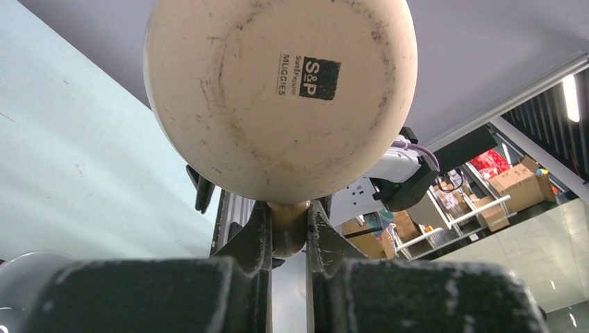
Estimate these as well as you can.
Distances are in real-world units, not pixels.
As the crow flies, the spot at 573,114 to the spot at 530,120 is 0.58 metres.
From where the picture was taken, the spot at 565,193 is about 3.59 metres away.
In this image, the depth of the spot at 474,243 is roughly 3.93 metres.
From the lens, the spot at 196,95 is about 0.09 metres away.
